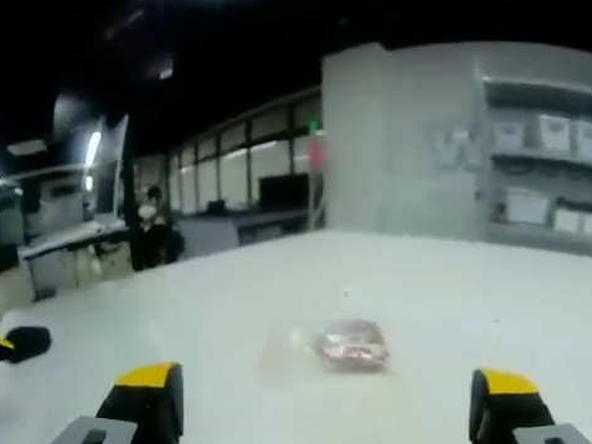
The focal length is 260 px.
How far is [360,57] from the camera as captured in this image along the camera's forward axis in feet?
9.038

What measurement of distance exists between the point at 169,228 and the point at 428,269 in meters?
3.045

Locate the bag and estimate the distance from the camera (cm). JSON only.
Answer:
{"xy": [334, 346], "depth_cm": 23.3}

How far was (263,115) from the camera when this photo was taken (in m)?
4.508

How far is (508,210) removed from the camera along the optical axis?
180.7 cm

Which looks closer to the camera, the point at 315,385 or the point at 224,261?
the point at 315,385

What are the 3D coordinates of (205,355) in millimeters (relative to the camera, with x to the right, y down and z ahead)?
(-105, 145, 252)

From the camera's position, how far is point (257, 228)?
8.289 ft

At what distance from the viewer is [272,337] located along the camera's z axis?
0.291 metres

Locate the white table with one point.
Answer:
(551,326)

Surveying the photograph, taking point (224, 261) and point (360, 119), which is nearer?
point (224, 261)

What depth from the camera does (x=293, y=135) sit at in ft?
13.790

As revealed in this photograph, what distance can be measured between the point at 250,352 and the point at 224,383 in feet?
0.191

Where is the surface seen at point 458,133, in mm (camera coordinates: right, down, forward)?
(1756, -1040, 2376)

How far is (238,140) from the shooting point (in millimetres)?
4857

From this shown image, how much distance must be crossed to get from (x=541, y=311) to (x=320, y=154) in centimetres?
308.8

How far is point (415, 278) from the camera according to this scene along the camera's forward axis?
46.9 cm

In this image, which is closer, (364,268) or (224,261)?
(364,268)

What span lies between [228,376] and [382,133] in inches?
117.08
